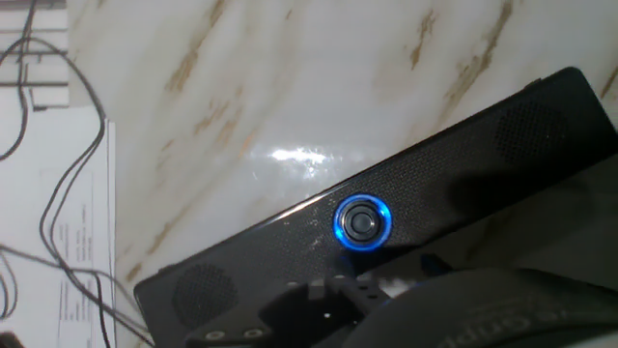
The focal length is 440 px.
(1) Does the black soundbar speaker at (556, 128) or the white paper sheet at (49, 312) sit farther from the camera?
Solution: white paper sheet
